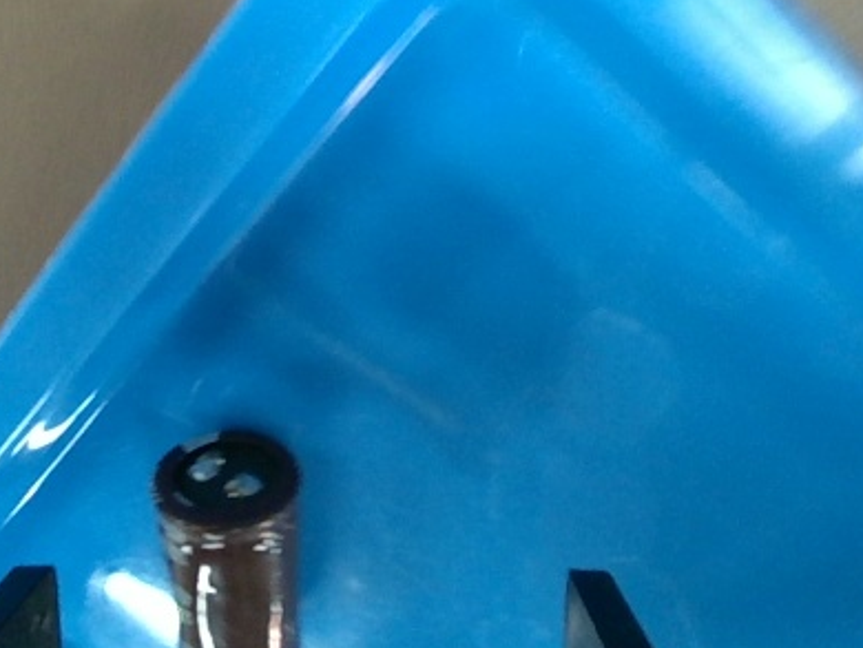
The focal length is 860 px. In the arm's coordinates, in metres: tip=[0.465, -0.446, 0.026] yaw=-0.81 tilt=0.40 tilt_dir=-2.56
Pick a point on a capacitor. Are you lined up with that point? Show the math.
Capacitor: at (231, 573)
Where the gripper would land: (326, 522)
Error right in the picture: about -0.015 m
Error up in the picture: about 0.009 m, ignoring height (the point only appears below the landing spot because of the viewpoint)
Picture right, in the arm's axes = (cos(yaw), sin(yaw)) = (cos(-0.81), sin(-0.81)) = (0.689, -0.724)
Picture up, in the arm's axes = (-sin(yaw), cos(yaw)) = (0.724, 0.689)
Move = error right * picture right + error up * picture up = -0.015 * (0.689, -0.724) + 0.009 * (0.724, 0.689) = (-0.004, 0.017) m
New position = tip + move = (0.465, -0.446) + (-0.004, 0.017) = (0.461, -0.429) m
Length of the move = sqrt((-0.004)^2 + 0.017^2) = 0.017 m
Lined up (within 0.02 m)? 0.017 < 0.02, so yes
